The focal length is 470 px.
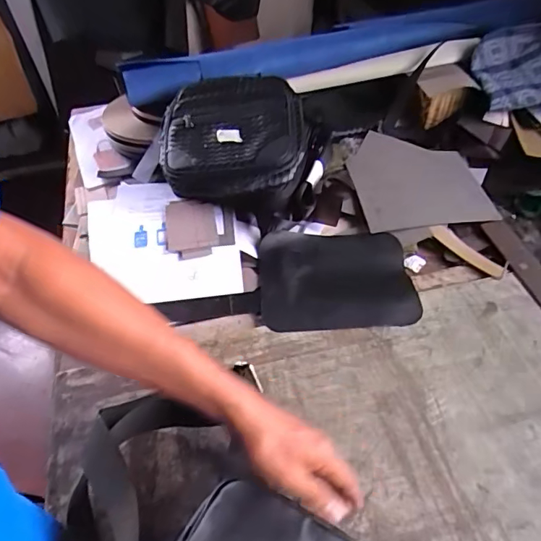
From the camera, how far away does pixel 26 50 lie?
1405mm

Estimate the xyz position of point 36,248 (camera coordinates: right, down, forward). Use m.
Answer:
(-0.175, -0.016, 0.354)

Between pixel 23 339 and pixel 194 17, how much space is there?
1.241 metres

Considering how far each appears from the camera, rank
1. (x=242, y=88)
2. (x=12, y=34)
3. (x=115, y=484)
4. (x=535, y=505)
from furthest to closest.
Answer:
(x=12, y=34) → (x=242, y=88) → (x=535, y=505) → (x=115, y=484)

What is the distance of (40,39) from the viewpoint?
139.1 cm

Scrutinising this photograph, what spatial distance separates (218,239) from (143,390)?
27.7cm

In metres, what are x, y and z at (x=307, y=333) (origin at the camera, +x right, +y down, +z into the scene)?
(0.050, 0.086, 0.652)

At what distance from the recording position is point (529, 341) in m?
0.640

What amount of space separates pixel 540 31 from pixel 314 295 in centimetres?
81.3

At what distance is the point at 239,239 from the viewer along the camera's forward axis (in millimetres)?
779

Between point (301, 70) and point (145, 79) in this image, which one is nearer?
point (145, 79)

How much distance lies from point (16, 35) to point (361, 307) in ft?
4.410

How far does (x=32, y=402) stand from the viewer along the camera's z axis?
1654 millimetres

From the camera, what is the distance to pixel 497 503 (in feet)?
1.637

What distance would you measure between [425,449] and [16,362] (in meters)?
1.577

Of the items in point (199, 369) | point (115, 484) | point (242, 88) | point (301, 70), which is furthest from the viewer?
point (301, 70)

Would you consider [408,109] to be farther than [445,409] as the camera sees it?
Yes

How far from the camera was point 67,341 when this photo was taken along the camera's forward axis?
0.372m

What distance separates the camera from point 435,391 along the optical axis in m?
0.588

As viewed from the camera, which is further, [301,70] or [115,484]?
[301,70]

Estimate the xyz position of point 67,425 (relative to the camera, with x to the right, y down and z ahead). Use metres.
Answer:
(-0.244, 0.187, 0.570)

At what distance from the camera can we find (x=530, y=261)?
74.4cm

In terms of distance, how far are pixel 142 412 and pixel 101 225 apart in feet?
1.248
